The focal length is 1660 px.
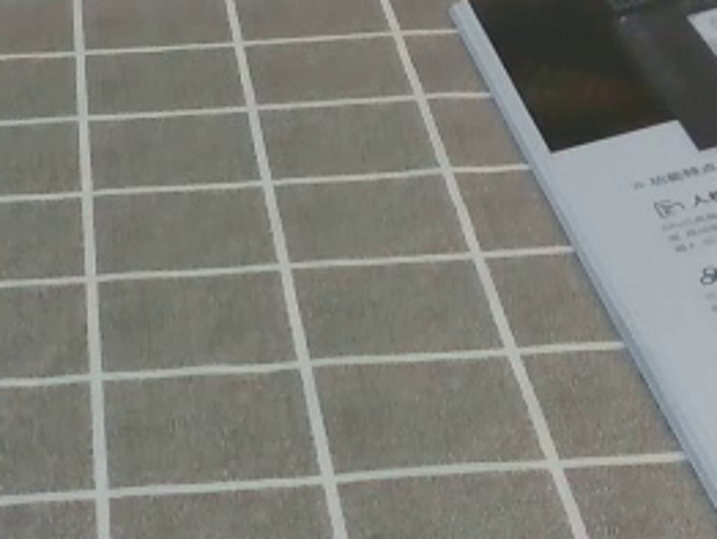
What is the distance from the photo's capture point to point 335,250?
1.413ft

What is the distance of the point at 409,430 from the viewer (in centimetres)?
37.4

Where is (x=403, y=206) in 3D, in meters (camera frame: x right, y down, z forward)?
(0.012, -0.017, 0.449)

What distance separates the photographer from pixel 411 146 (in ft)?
1.553

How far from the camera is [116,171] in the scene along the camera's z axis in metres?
0.456

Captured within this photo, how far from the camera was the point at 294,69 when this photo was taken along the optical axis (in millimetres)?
507

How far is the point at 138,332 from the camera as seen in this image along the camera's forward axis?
1.306ft

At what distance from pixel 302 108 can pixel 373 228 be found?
0.208ft

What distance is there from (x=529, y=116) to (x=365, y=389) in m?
0.133

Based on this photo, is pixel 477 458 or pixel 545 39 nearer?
pixel 477 458

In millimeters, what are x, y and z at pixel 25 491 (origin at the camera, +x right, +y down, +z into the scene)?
(-71, 48, 350)

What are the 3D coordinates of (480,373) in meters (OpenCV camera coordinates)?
(0.028, 0.024, 0.392)

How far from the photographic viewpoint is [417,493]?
1.172 feet

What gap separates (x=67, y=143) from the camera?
1.532ft

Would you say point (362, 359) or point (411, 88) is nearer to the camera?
point (362, 359)

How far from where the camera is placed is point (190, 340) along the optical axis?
1.301 ft

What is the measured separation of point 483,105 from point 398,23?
0.054m

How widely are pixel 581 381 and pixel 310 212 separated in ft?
0.303

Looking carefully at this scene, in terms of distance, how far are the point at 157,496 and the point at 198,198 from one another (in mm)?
118

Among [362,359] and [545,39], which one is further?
[545,39]
